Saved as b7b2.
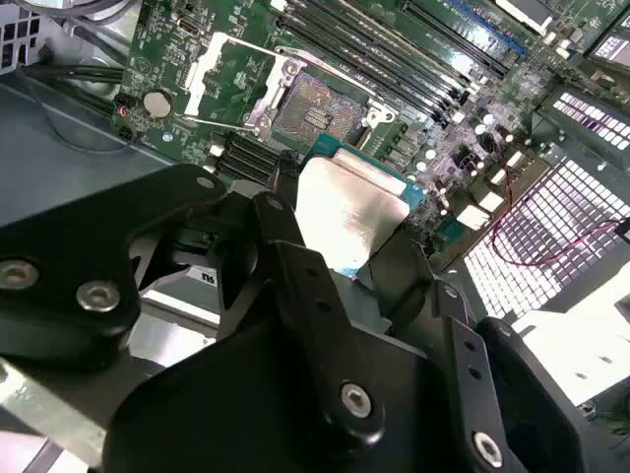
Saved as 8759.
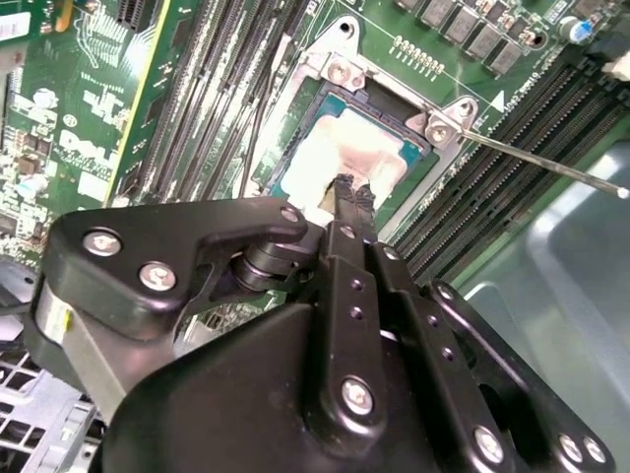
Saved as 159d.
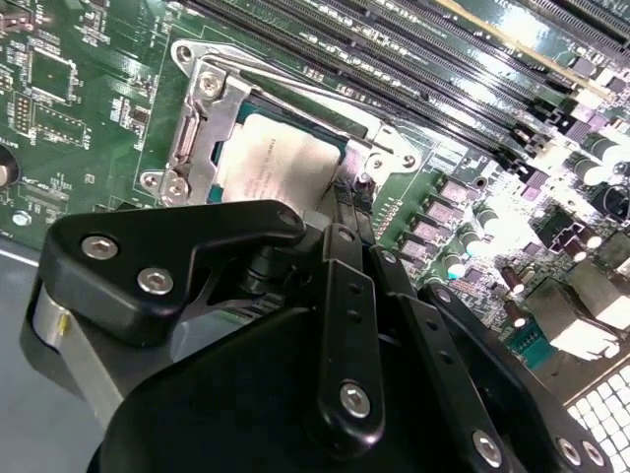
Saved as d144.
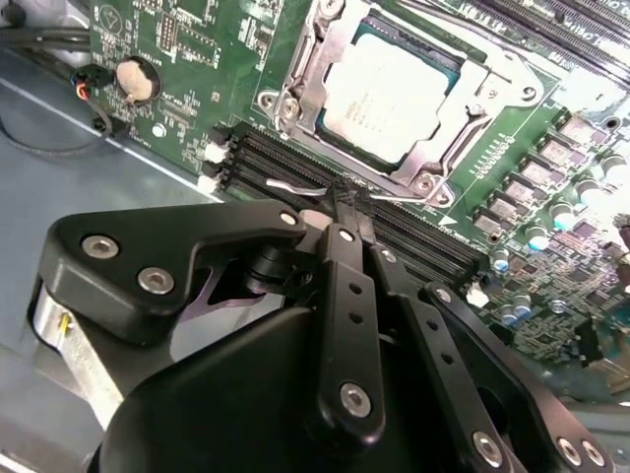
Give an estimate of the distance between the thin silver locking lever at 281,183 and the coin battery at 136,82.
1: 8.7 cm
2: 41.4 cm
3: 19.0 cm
1
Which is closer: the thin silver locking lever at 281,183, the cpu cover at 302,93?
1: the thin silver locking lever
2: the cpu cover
2
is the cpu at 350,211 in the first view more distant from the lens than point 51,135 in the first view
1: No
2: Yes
1
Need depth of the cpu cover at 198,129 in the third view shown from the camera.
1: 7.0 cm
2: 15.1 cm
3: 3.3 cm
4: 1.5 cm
2
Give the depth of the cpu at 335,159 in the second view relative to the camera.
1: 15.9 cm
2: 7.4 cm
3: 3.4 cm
1
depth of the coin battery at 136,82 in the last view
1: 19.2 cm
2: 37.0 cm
1
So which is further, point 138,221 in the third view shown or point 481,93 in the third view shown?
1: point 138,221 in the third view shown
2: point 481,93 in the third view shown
2
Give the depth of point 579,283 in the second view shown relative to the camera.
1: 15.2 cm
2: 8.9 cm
1
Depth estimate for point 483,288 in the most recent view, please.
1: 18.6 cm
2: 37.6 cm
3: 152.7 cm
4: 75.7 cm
1
